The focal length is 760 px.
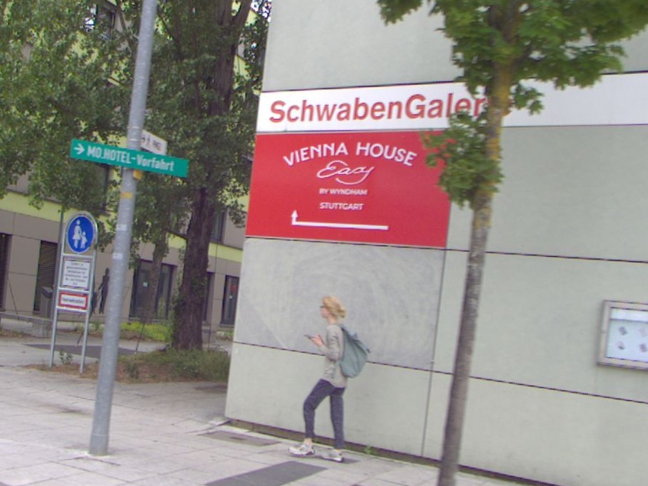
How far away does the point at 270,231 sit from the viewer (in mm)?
9041

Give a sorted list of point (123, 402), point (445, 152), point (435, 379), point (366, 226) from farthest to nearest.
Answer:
point (123, 402) → point (366, 226) → point (435, 379) → point (445, 152)

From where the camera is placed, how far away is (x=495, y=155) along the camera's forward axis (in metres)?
5.34

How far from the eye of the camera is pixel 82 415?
8869 mm

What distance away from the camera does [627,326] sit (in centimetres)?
739

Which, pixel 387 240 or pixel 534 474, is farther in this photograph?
pixel 387 240

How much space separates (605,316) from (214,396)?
645 cm

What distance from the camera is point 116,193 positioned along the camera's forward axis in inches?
519

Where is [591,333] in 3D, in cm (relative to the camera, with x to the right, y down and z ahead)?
(250, 85, 749)

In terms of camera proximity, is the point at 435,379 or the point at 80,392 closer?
the point at 435,379

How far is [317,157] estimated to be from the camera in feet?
29.1

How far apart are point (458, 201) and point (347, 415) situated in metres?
2.99

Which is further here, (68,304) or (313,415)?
(68,304)

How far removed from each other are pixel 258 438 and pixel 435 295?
260cm

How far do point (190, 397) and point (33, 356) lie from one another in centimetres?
638

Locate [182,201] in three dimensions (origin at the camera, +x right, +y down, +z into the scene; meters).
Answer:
(-2.81, -0.78, 14.87)

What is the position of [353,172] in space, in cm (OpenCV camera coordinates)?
(30, -74, 867)

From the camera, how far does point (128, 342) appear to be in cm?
2323

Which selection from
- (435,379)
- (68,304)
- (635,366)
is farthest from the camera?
(68,304)

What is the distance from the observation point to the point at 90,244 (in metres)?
12.0

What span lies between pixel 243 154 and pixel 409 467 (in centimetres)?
564

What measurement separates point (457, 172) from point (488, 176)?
0.64 feet

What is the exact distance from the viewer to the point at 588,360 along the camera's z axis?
7.47 meters
